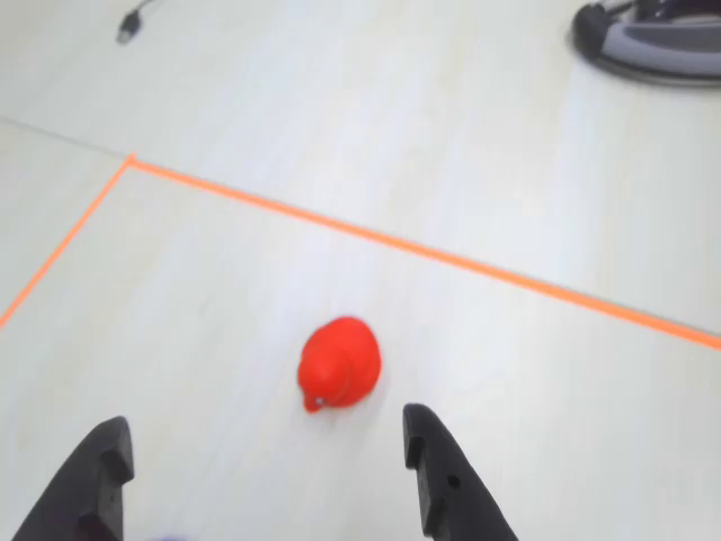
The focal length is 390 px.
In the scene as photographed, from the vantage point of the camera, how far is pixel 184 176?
0.381 meters

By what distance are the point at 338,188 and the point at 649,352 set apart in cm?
26.1

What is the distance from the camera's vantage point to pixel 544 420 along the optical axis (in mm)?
240

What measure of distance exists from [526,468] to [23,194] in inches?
19.20

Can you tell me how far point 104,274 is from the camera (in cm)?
34.6

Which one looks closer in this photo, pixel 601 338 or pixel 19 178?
pixel 601 338

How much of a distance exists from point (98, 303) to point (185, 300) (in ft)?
0.249

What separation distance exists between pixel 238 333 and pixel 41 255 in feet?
0.663

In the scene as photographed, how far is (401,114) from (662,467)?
340 mm

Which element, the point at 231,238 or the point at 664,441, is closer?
the point at 664,441

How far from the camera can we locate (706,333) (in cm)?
25.4

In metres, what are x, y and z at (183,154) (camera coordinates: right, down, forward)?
(-0.146, -0.141, 0.391)

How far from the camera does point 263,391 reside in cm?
28.0

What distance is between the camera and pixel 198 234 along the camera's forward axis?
0.355m

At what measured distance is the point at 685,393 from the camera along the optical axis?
0.235 meters

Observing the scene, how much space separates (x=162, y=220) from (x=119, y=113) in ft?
0.505

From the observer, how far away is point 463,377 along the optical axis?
0.872 feet

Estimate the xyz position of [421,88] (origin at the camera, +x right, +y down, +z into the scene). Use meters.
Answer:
(0.093, -0.209, 0.395)

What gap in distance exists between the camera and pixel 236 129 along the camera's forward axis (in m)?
0.398

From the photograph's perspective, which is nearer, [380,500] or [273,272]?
[380,500]

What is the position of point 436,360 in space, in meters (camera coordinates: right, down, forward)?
(0.076, 0.045, 0.276)
